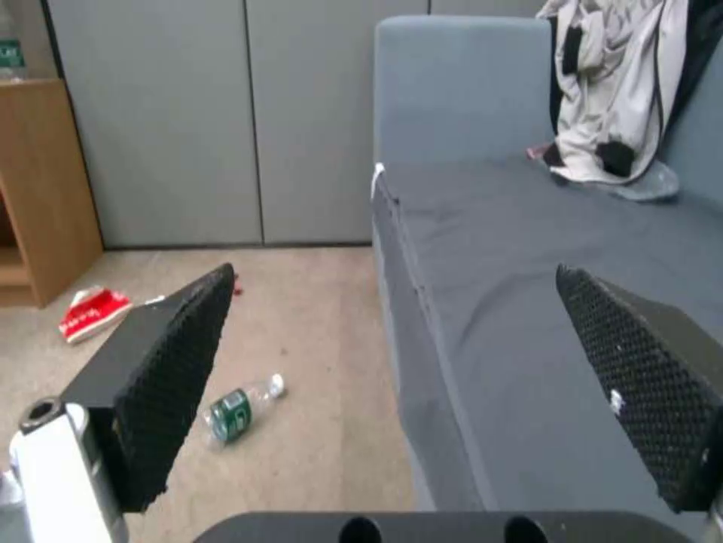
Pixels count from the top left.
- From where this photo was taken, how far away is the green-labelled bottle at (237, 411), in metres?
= 0.69
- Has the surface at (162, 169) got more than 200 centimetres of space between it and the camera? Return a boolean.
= false
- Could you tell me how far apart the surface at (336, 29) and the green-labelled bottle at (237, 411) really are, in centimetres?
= 90
